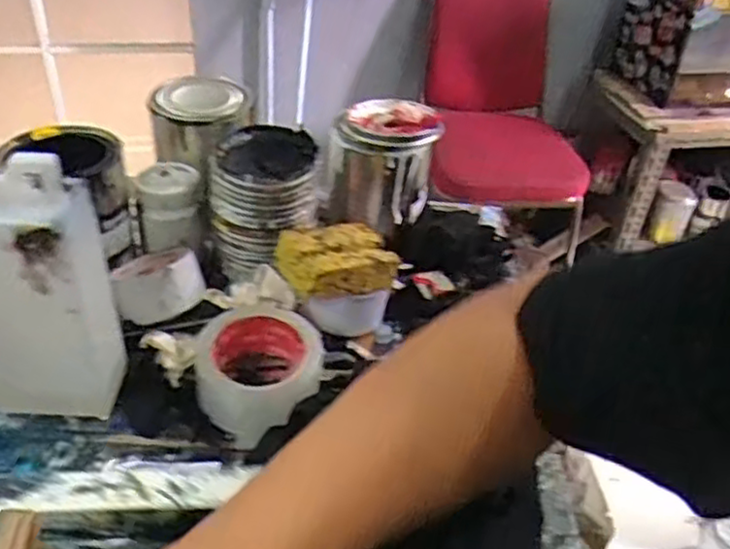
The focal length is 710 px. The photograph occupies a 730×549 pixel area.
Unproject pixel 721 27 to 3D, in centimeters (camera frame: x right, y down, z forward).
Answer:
(95.4, -66.0, 190.2)

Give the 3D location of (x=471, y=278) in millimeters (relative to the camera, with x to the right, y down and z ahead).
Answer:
(115, 4, 772)

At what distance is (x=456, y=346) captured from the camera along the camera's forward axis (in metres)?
0.381

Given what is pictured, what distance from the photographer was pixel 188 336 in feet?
2.046

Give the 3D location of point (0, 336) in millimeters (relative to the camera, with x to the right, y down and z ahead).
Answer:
(-272, 46, 524)

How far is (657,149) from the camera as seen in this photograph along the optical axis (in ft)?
6.425

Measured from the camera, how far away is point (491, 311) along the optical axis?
1.258 feet

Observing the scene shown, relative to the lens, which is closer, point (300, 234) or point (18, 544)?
point (18, 544)

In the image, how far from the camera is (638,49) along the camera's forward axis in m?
2.047

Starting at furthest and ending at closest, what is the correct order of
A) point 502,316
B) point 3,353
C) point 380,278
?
point 380,278
point 3,353
point 502,316

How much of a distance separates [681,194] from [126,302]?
6.328 ft

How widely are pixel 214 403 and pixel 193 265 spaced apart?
5.28 inches

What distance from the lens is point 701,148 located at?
2.041m

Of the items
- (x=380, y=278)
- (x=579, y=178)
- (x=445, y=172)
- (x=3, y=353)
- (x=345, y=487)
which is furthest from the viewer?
(x=579, y=178)

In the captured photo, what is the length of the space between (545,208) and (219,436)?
1.480 meters

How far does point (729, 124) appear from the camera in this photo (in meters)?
1.989

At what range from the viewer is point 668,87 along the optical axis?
186.4cm

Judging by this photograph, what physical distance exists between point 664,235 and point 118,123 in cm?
172.5

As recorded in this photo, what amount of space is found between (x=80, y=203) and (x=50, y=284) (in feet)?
0.195

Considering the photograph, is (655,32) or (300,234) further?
(655,32)

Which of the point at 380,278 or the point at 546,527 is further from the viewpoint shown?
the point at 380,278

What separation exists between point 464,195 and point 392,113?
41.69 inches

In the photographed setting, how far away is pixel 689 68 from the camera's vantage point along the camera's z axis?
6.614ft
